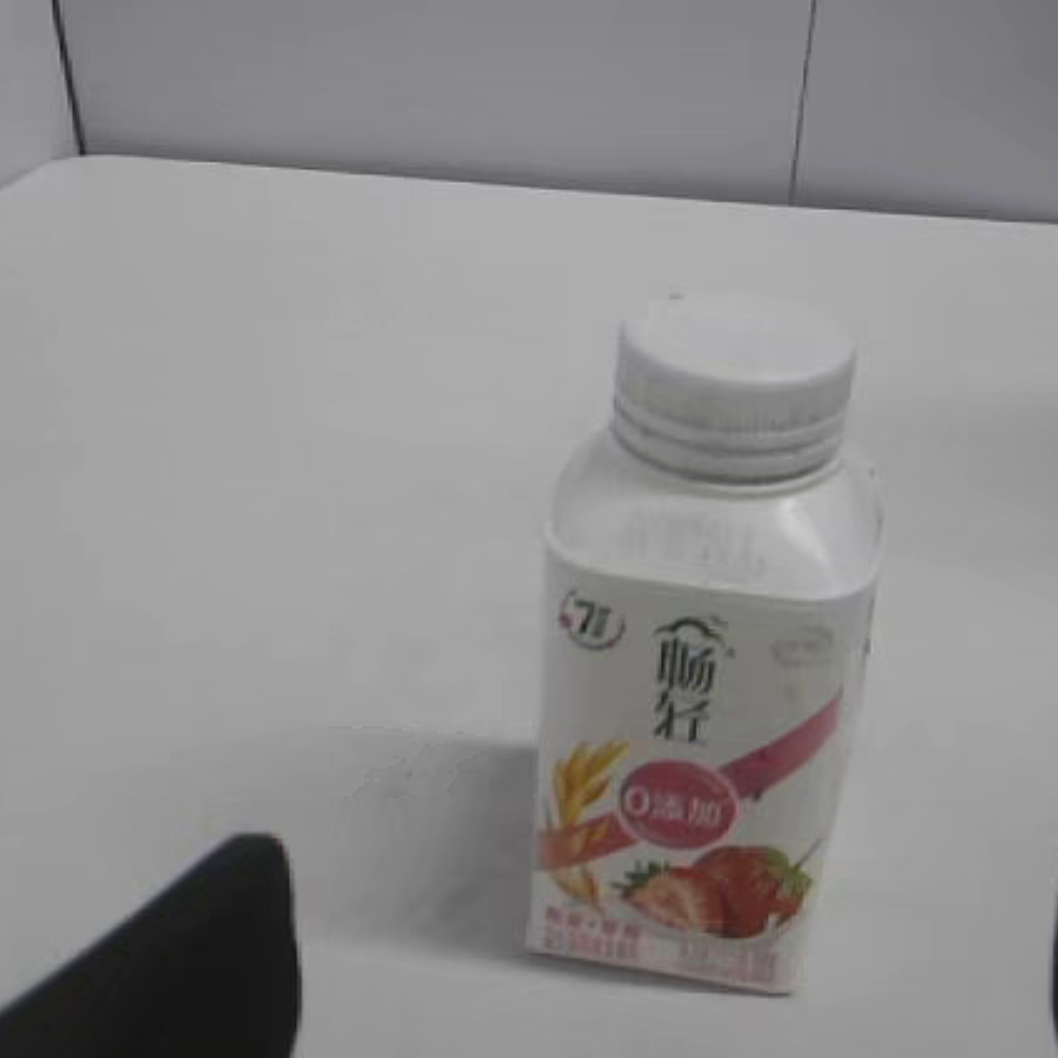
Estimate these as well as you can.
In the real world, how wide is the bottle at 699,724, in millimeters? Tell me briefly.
That'd be about 56 millimeters.

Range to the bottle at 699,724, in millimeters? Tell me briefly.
Close to 207 millimeters.

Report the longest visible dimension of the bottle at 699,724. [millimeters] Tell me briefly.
It's 128 millimeters long.

